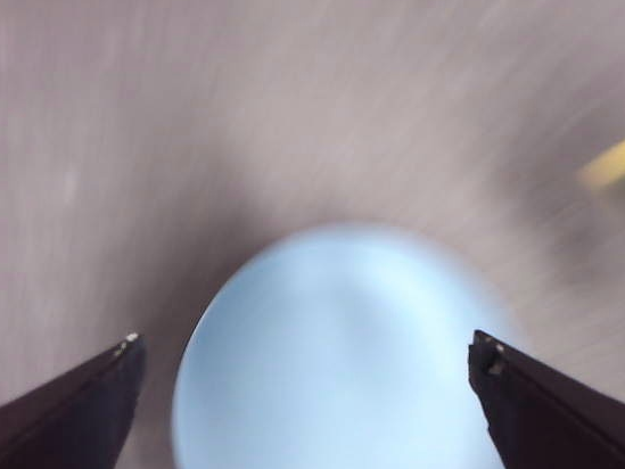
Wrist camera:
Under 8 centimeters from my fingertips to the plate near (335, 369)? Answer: no
